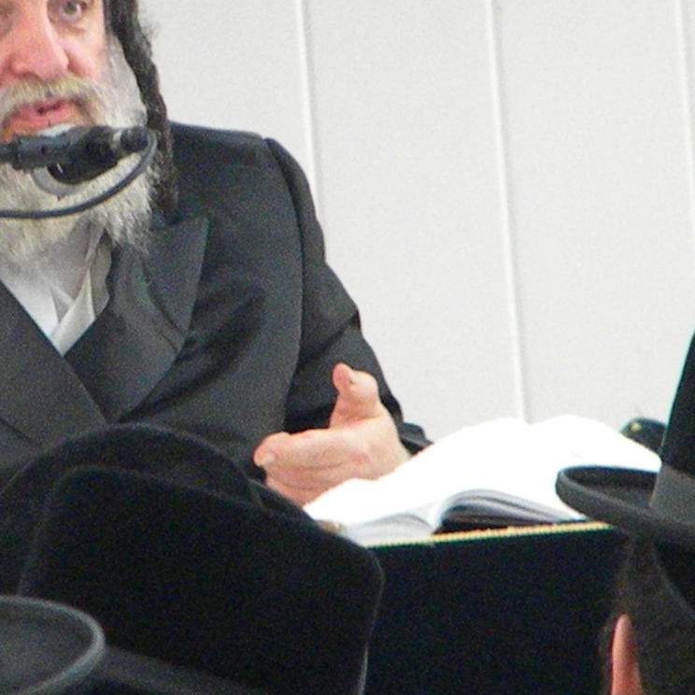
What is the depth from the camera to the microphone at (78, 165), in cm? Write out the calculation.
Opposite edges: (20, 168), (154, 133)
Real size across the line of sight: about 9.9 cm
Size in the image = sqrt((154 - 20)^2 + (168 - 133)^2) = 138 px
Focal length: about 12460 px
Depth = focal length * real size / size in the image = 12460 * 9.9 / 138 = 893.9 cm
